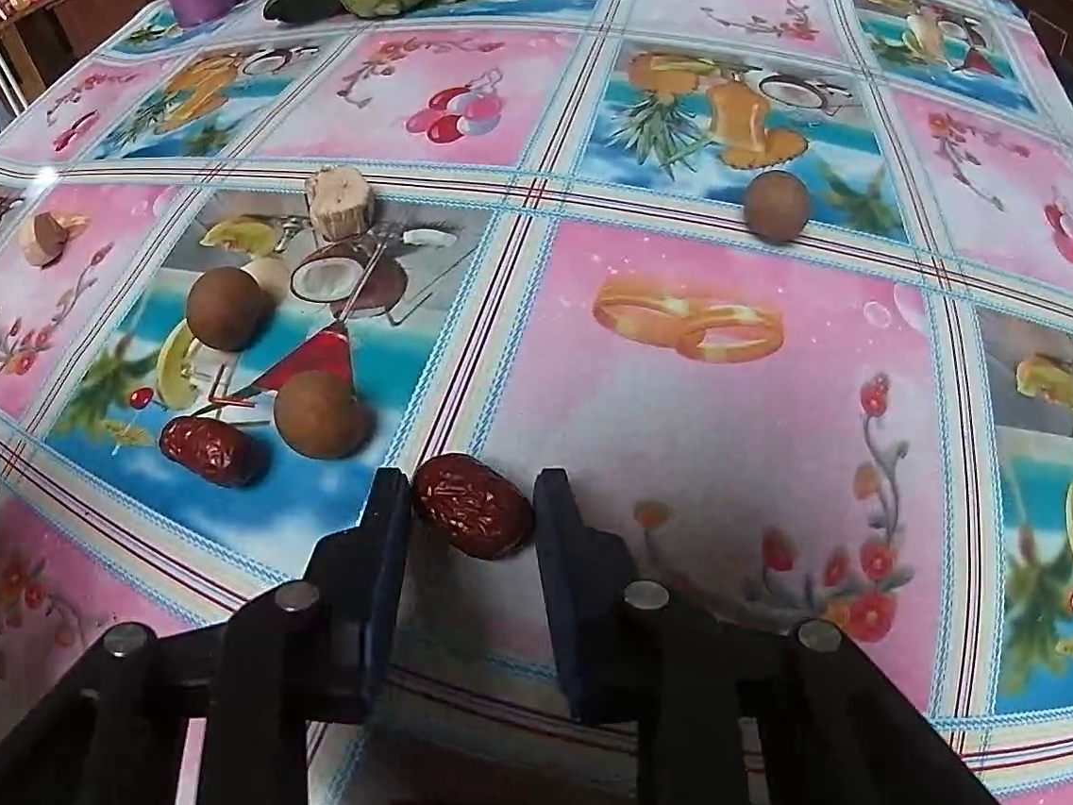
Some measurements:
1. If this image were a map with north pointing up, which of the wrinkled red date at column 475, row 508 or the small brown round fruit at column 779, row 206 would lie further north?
the small brown round fruit
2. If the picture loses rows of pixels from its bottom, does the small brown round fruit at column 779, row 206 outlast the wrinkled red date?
yes
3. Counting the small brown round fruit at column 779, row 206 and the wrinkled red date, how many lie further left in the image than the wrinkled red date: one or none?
none
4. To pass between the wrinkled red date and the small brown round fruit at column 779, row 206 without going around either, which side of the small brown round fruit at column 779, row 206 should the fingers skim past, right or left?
left
